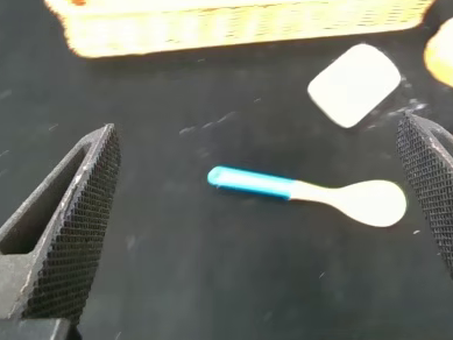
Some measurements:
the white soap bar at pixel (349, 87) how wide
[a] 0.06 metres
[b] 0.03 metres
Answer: a
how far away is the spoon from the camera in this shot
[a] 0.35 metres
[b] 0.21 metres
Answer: a
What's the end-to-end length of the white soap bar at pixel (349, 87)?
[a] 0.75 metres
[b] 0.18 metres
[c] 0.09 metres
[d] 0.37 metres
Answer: c
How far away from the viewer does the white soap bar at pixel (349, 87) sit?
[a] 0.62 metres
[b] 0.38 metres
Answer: b
